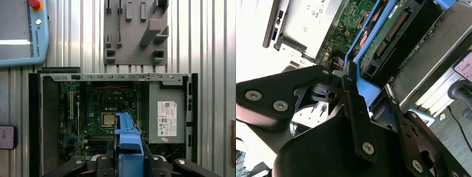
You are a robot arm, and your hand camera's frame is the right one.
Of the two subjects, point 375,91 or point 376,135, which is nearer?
point 376,135

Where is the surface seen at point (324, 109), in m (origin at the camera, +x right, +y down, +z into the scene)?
(-0.111, 0.083, 0.568)

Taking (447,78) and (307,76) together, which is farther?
(447,78)

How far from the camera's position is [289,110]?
6.8cm

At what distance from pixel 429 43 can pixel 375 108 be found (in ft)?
1.152

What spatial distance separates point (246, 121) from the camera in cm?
6.3

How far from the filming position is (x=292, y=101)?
0.238 feet

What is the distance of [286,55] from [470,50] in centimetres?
53.2

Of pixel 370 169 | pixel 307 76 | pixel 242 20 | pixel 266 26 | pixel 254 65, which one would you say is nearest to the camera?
pixel 370 169

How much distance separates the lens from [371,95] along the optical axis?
5.12 inches

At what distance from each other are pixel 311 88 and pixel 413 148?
2.87 inches

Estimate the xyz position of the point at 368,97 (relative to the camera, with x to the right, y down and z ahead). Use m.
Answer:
(0.013, 0.009, 0.131)

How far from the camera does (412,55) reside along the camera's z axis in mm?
463

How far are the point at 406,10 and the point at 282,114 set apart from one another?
0.366 feet

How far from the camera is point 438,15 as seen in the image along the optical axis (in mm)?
109

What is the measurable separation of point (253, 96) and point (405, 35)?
112mm

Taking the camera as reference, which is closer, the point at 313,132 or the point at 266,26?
the point at 313,132

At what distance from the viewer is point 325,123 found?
0.243 ft

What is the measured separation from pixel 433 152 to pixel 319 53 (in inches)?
11.86

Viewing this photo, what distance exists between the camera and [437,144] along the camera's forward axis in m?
0.096

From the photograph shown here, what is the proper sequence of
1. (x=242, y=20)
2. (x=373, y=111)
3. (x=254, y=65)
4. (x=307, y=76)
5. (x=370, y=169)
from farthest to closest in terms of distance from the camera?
1. (x=254, y=65)
2. (x=242, y=20)
3. (x=373, y=111)
4. (x=307, y=76)
5. (x=370, y=169)

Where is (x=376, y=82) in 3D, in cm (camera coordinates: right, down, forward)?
(2.2, -0.5, 13.9)

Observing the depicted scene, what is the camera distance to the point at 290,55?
0.298 meters
